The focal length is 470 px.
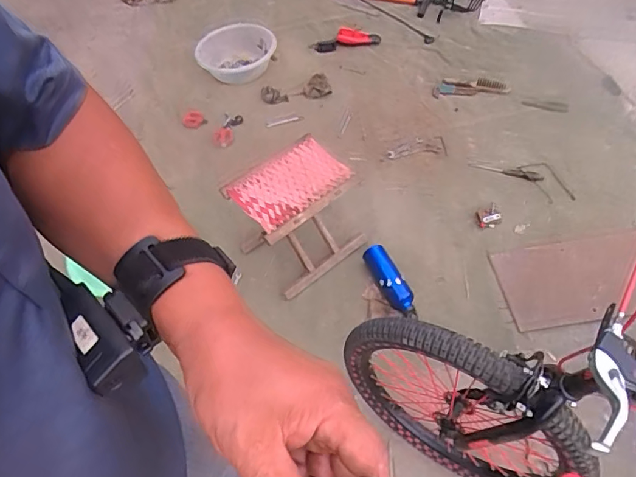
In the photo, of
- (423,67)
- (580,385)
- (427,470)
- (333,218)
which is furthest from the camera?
(423,67)

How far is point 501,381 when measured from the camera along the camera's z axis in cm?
72.4

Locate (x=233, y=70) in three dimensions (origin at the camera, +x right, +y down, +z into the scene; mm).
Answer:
(-370, -739, 2085)

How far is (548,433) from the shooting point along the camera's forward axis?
0.73 m

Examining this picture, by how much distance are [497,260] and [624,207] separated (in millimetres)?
417

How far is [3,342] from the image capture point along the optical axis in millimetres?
228

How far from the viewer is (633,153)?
4.742ft

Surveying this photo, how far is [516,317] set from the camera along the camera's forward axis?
1.27 m

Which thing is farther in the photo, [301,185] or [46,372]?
[301,185]

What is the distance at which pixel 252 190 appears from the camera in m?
1.28

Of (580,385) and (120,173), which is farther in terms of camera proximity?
(580,385)

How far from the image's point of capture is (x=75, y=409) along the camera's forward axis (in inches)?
10.52

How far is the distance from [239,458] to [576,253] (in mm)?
1315

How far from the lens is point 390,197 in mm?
1565

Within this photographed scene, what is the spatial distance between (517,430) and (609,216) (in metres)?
0.98

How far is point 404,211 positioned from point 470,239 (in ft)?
0.75

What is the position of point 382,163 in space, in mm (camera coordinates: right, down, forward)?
(223, -261, 1648)

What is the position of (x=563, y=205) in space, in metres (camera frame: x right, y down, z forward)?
(0.765, -0.101, 1.479)

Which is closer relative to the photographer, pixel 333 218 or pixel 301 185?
pixel 301 185

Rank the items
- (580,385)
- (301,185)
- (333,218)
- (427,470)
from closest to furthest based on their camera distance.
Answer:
(580,385) → (427,470) → (301,185) → (333,218)

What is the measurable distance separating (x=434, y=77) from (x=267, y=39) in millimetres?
763

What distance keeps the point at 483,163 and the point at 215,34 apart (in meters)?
1.50

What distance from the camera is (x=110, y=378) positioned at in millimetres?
273
